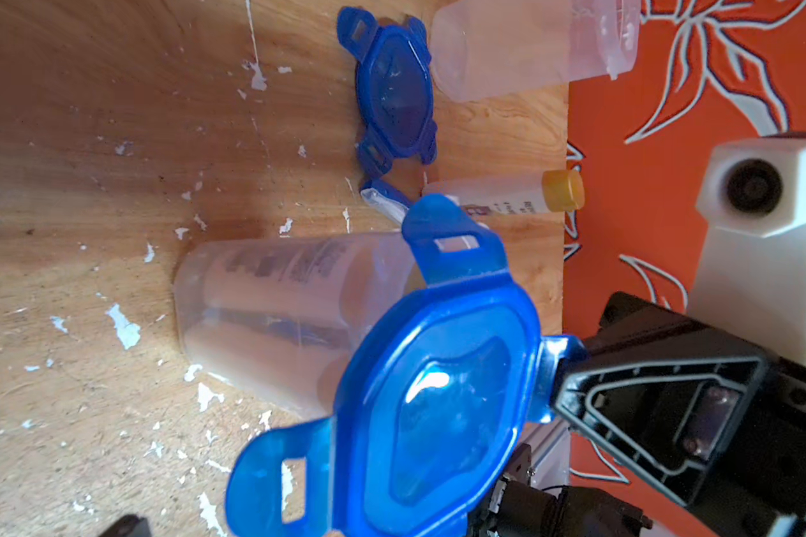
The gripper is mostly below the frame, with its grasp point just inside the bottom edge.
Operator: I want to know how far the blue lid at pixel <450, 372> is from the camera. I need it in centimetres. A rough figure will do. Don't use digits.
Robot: Twelve centimetres.
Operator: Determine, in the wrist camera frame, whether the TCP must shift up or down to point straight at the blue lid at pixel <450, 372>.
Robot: Up.
